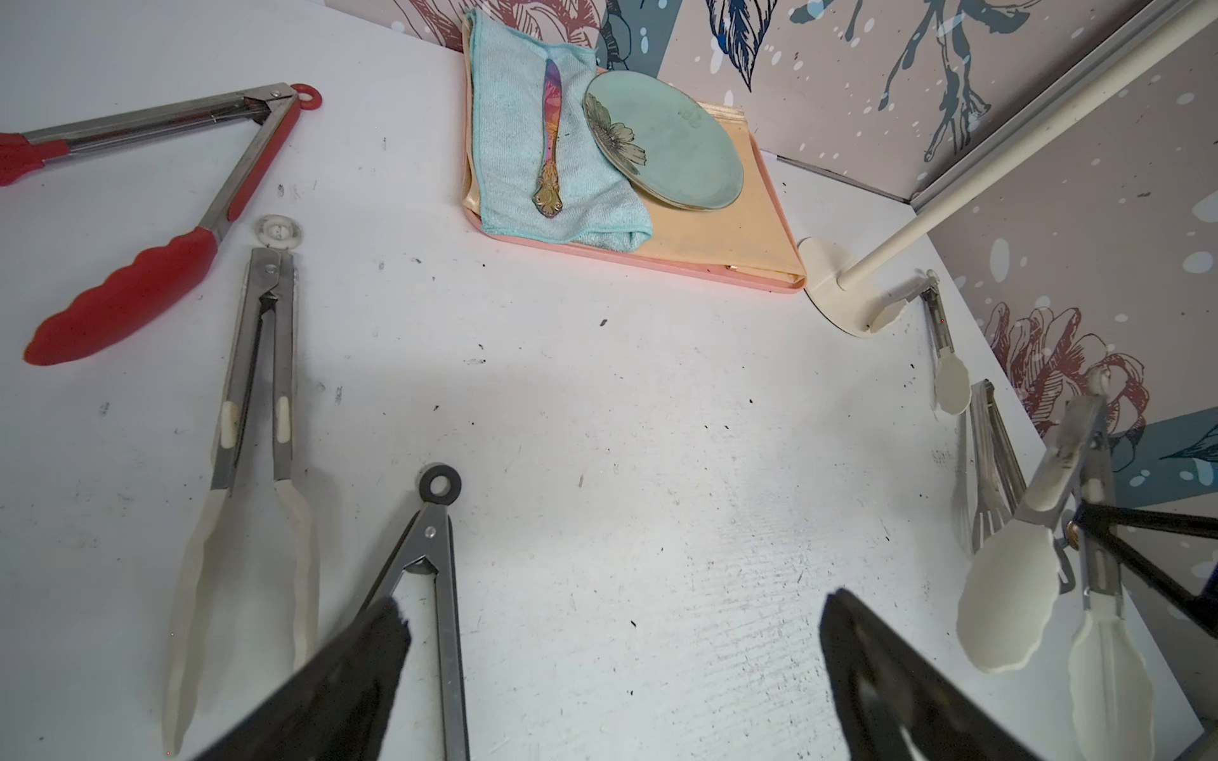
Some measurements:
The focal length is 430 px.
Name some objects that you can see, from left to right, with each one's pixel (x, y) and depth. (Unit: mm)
white silicone tongs: [269, 290]; 249 mm
ornate butter knife: [547, 199]; 376 mm
light blue towel: [601, 209]; 365 mm
light green plate: [663, 141]; 493 mm
white silicone tongs: [953, 389]; 507 mm

